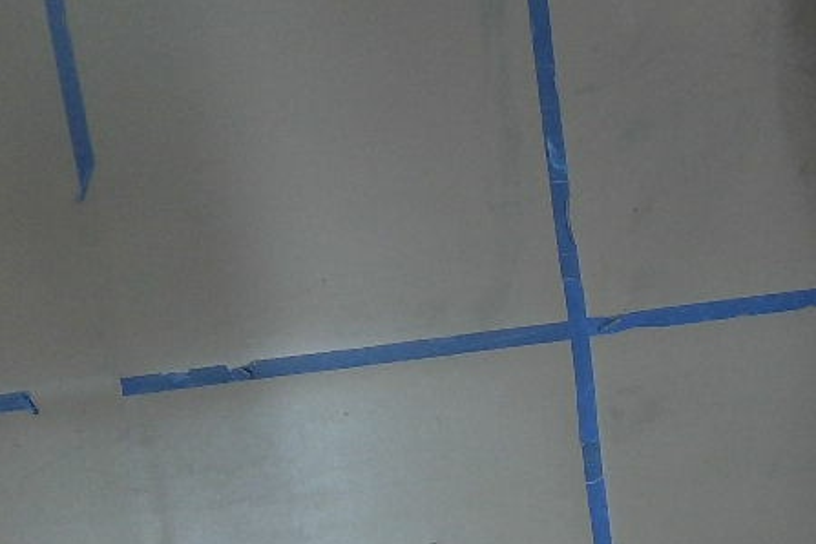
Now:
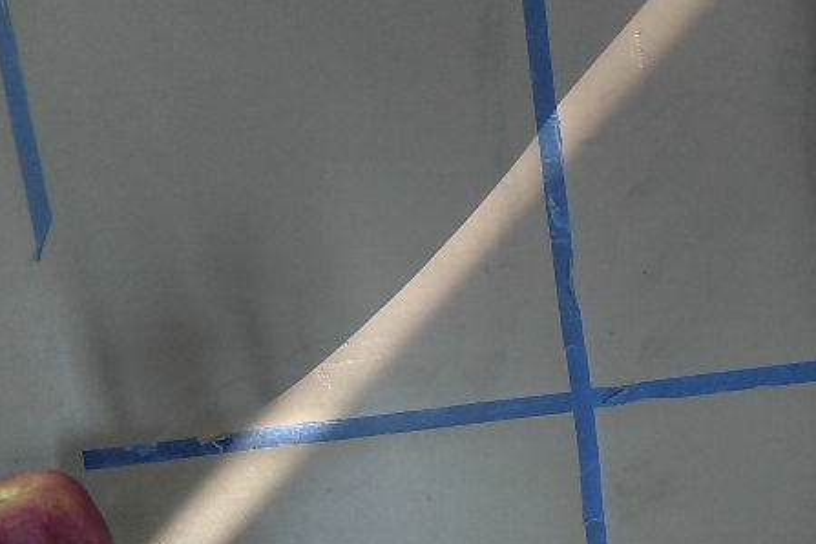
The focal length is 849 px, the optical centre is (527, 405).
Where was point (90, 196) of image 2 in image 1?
[129, 142]
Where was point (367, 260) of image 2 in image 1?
[382, 199]
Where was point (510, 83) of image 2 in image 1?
[512, 36]
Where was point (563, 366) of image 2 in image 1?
[561, 297]
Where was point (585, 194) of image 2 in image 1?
[580, 138]
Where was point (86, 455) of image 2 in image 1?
[124, 382]
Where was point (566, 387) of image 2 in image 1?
[564, 317]
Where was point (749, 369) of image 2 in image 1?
[730, 299]
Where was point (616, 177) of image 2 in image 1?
[608, 123]
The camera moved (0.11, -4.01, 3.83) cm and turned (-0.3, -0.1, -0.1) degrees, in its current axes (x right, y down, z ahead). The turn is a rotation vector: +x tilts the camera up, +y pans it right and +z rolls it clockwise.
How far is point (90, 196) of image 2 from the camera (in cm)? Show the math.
Match in image 1: (129, 142)
Lens distortion: small
Without the rotation = (129, 142) rotated by (0.3, 0.1, 0.1) degrees = (131, 137)
Disparity in y = 137 − 196 = -59 px
Pixels from centre = 137 − 405 = -268 px
Depth = (focal length × move down − pixels from centre × move ahead) ÷ disparity = (849 × (-4.01) − (-268) × 3.83) ÷ (-59) = (-3404.49 − (-1026.44)) ÷ (-59) = -2378.05 ÷ (-59) = 40.3 cm
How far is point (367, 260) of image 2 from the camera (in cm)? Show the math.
Match in image 1: (382, 199)
Lens distortion: small
Without the rotation = (382, 199) rotated by (0.3, 0.1, 0.1) degrees = (384, 194)
Disparity in y = 194 − 260 = -66 px
Pixels from centre = 194 − 405 = -211 px
Depth = (focal length × move down − pixels from centre × move ahead) ÷ disparity = (849 × (-4.01) − (-211) × 3.83) ÷ (-66) = (-3404.49 − (-808.13)) ÷ (-66) = -2596.36 ÷ (-66) = 39.3 cm
